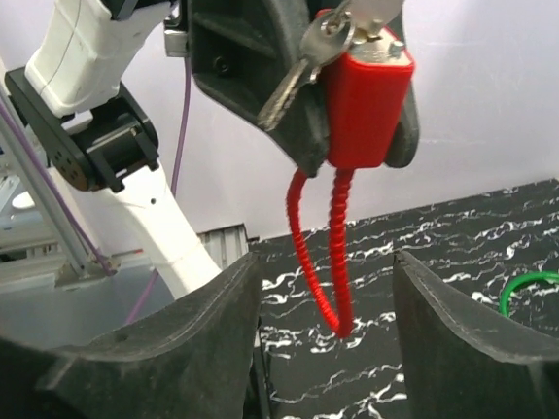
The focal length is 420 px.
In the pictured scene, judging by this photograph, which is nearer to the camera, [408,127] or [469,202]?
[408,127]

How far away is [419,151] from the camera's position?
0.83 meters

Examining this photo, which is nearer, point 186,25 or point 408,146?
point 408,146

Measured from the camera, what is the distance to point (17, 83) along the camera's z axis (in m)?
0.41

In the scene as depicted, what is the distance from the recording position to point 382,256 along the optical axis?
2.518ft

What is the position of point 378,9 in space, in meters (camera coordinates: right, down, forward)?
(0.022, -0.044, 0.090)

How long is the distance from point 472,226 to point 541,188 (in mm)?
217

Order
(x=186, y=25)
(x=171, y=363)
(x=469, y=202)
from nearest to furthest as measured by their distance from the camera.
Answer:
(x=171, y=363)
(x=186, y=25)
(x=469, y=202)

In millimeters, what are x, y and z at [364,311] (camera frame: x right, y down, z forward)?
(138, 165, 674)

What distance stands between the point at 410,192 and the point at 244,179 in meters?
0.35

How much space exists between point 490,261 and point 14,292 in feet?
2.83

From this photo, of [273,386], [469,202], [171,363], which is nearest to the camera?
[171,363]

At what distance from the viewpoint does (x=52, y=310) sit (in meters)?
0.77

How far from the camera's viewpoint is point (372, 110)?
3.90 inches

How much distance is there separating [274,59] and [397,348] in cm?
57.8

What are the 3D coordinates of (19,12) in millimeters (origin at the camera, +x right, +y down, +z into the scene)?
(-347, -267, 608)

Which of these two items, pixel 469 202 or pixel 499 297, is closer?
pixel 499 297

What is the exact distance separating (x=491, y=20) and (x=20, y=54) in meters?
0.74

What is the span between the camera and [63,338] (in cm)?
72.1

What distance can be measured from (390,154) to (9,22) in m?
0.68

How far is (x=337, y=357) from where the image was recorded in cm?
61.8

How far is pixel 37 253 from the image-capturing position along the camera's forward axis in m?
0.90

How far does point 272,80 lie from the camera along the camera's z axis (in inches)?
5.00
